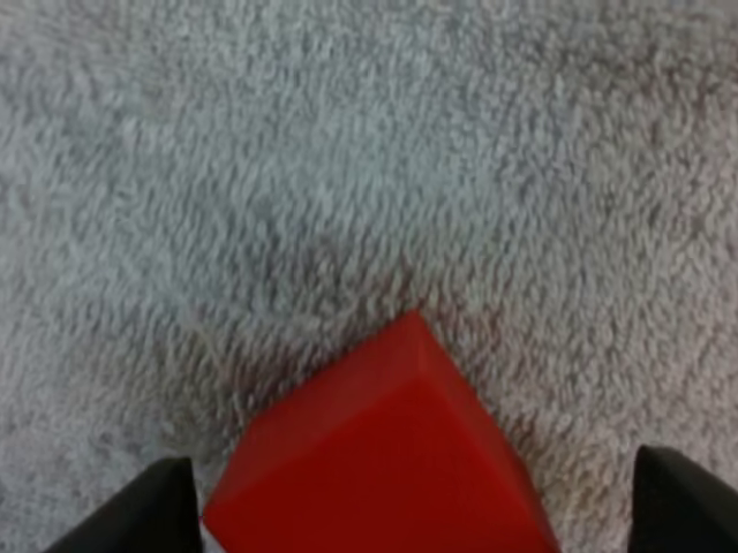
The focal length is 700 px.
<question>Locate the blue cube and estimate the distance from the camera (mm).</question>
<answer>Not found</answer>
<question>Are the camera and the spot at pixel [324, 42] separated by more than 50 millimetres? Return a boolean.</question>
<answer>True</answer>
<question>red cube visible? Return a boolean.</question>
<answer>True</answer>
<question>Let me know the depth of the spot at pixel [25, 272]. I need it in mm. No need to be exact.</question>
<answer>126 millimetres</answer>
